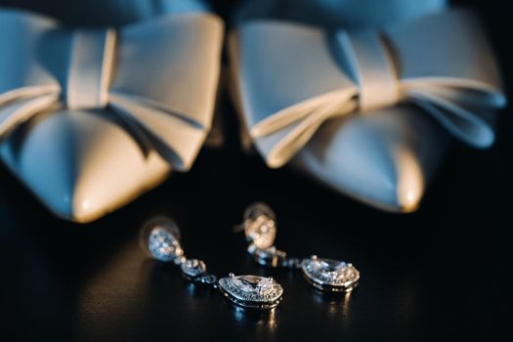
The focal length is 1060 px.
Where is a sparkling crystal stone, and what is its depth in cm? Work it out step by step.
Position in the image: (251, 291)
Endpoints: (219, 285), (281, 295)
Span in the image = √((281 - 219)² + (295 - 285)²) = 63 px
True span ≈ 1.8 cm
Distance from the camera = focal length × true span / span in the image = 1060 × 1.8 / 63 = 30.3 cm
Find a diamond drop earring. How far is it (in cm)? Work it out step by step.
Position in the image: (197, 273)
Endpoints: (141, 232), (276, 306)
Span in the image = √((276 - 141)² + (306 - 232)²) = 154 px
True span ≈ 4.5 cm
Distance from the camera = focal length × true span / span in the image = 1060 × 4.5 / 154 = 31.0 cm
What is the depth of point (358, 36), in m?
0.358
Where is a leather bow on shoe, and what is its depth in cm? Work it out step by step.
Position in the image: (363, 89)
Endpoints: (238, 99), (498, 81)
Span in the image = √((498 - 238)² + (99 - 81)²) = 261 px
True span ≈ 8.7 cm
Distance from the camera = focal length × true span / span in the image = 1060 × 8.7 / 261 = 35.3 cm
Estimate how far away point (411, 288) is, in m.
0.305
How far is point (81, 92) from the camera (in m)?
0.339
